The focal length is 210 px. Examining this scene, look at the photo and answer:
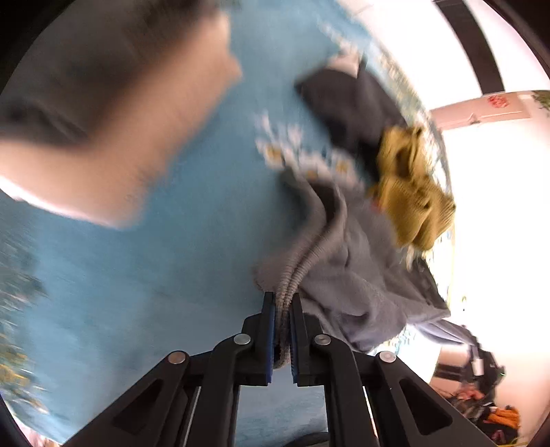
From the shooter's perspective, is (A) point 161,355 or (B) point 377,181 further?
(B) point 377,181

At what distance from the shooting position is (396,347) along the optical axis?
40.3 centimetres

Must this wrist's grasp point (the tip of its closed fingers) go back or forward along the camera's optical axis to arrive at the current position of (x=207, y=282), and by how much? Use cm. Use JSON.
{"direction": "forward", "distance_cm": 6.1}

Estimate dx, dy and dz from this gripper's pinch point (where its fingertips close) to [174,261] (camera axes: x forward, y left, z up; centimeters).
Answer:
(4.5, 9.1, 1.4)

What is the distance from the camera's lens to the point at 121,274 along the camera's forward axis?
147 millimetres

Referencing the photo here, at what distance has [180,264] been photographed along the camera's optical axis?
0.179 m

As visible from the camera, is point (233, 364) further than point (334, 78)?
No

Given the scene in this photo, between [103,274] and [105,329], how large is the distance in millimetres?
51

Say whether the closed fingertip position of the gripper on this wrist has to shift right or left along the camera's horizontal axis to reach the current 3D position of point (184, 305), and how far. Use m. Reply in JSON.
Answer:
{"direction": "left", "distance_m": 0.084}

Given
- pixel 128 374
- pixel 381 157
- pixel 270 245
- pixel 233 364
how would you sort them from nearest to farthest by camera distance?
pixel 233 364 → pixel 128 374 → pixel 270 245 → pixel 381 157

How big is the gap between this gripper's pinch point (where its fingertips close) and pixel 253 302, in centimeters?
9.3

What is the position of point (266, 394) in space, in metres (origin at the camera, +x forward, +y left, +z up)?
(0.216, 0.010, -0.198)

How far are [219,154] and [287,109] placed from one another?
0.133 m

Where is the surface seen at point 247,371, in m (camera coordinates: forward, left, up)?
(0.065, 0.010, -0.048)

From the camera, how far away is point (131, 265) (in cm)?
15.3

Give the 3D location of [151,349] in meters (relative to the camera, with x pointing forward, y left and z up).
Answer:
(0.153, 0.115, -0.103)

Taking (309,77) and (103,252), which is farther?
(309,77)

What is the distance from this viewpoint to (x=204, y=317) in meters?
0.186

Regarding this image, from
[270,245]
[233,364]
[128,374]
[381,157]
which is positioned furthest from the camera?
[381,157]

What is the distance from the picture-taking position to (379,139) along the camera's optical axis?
29.6cm

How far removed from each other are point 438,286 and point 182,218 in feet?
2.858

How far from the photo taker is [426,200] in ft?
0.893

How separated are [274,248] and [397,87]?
902 mm

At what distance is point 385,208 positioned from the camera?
30.2cm

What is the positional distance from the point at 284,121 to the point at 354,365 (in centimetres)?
28.2

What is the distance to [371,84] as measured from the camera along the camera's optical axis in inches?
11.51

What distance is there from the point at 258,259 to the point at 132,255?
0.421 feet
